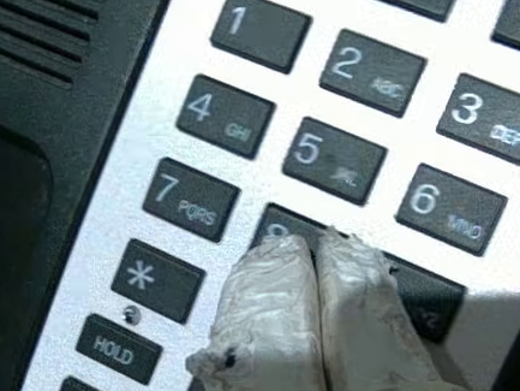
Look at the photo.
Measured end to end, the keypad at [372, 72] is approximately 0.014 m.
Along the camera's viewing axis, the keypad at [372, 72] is 0.118 m out.
